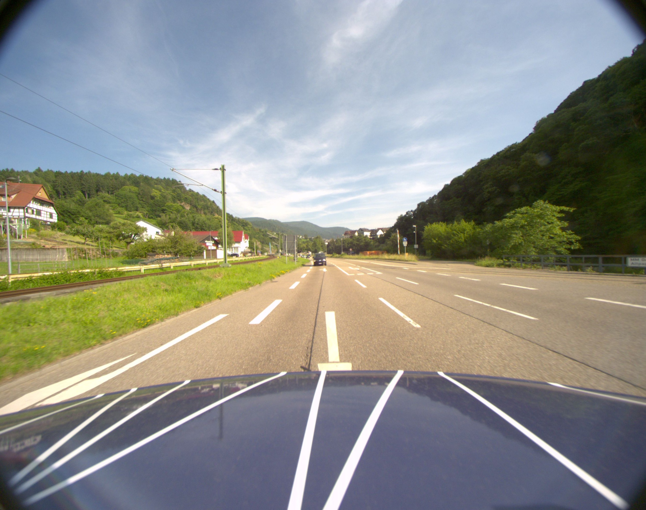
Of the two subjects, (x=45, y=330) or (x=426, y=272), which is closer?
(x=45, y=330)

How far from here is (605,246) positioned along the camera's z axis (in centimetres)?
6327

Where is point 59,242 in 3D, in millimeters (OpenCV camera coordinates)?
(-43057, -2417, 36862)

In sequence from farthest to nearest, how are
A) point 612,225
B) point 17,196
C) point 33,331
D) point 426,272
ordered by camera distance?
point 612,225 > point 17,196 > point 426,272 > point 33,331

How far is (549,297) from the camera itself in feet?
24.3

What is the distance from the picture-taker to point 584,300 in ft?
22.6

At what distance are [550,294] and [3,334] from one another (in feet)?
45.8

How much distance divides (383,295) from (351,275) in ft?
29.8

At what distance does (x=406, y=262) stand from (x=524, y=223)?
13051 mm

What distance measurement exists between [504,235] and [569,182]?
8553 cm

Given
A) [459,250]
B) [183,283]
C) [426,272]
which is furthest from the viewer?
[459,250]

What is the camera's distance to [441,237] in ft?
131

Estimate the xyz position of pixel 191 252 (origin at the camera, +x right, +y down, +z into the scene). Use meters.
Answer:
(-25.46, -0.89, 43.31)

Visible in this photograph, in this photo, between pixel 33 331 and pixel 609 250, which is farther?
pixel 609 250

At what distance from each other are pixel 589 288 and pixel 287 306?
1161 cm

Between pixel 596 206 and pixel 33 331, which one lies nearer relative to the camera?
pixel 33 331

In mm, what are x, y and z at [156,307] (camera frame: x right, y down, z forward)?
(-4835, 1431, 6543)

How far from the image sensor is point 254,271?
17.4 m

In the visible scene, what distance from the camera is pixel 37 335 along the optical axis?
13.4 feet

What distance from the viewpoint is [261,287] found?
1328cm

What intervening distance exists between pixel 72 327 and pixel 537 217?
32.9 metres

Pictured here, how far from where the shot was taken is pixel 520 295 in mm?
7809

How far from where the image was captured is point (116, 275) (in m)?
15.3
